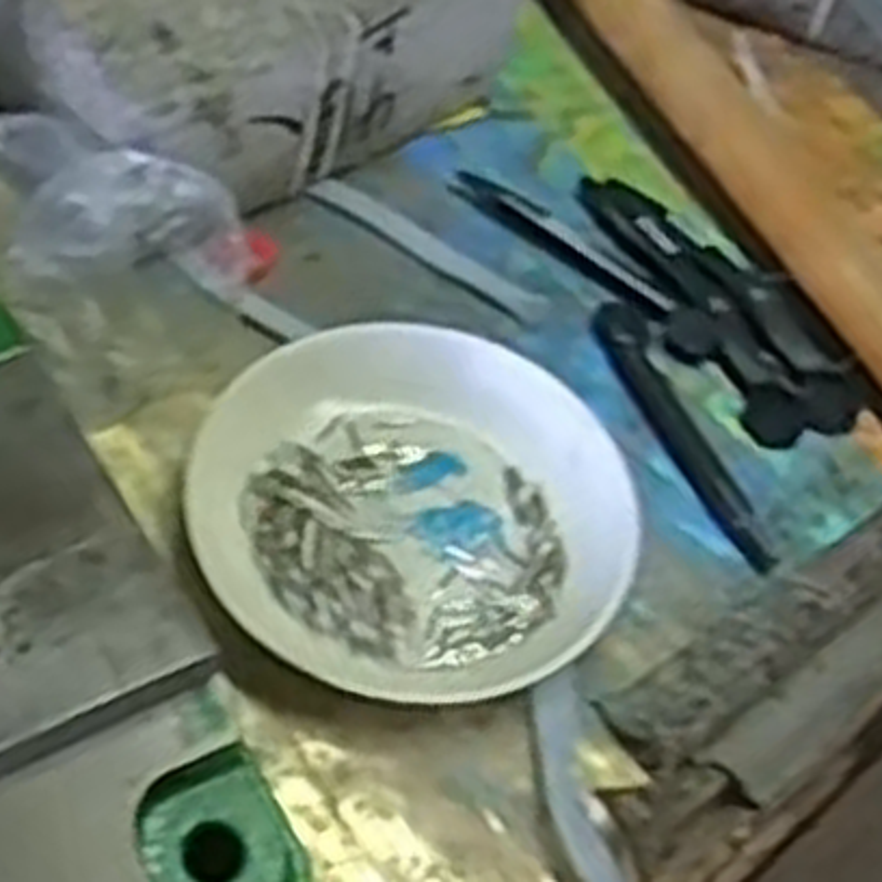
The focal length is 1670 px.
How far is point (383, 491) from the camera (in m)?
0.448
